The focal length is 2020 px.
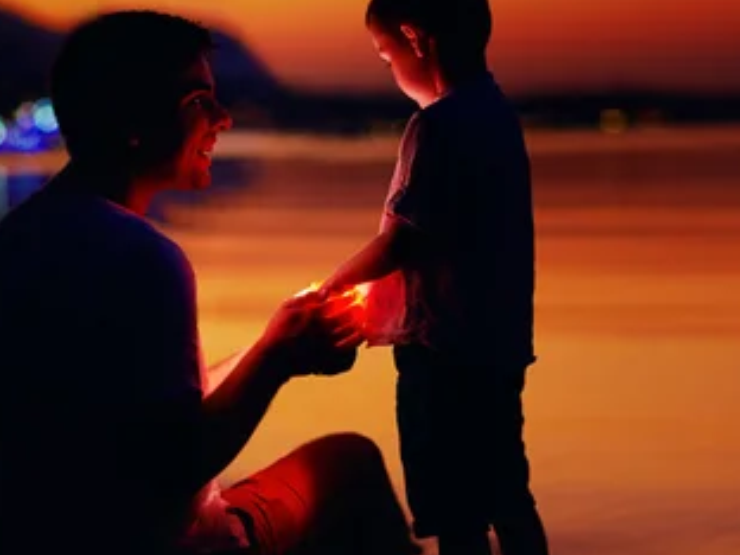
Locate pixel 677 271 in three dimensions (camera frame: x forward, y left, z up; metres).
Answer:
(21.19, -3.23, 0.06)

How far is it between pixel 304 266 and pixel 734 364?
34.0ft

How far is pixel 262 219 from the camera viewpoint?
3433cm

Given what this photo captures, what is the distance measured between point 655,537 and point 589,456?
1808 millimetres

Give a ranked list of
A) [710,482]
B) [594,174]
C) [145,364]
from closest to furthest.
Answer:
[145,364] < [710,482] < [594,174]

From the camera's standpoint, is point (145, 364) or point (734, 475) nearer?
point (145, 364)

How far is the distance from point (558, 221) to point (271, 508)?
28746mm

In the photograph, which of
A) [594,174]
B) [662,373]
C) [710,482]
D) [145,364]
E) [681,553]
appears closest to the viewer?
[145,364]

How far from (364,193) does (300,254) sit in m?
20.7

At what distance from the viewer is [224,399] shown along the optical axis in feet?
11.3

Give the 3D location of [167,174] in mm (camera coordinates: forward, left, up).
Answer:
(3637, 363, 185)

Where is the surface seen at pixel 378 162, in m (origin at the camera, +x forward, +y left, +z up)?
(77.59, -0.32, 4.42)

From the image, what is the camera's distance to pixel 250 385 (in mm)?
3471

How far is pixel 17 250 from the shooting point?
11.3 ft

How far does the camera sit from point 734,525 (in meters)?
7.71

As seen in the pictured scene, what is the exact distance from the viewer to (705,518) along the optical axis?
7.85 metres

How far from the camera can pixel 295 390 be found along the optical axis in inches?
455

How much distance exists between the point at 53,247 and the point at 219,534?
0.62m

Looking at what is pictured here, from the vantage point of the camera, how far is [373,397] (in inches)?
440

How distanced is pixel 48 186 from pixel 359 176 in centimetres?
5582

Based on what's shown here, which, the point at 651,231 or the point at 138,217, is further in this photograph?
the point at 651,231

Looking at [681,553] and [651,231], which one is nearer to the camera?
[681,553]

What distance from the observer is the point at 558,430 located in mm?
10053
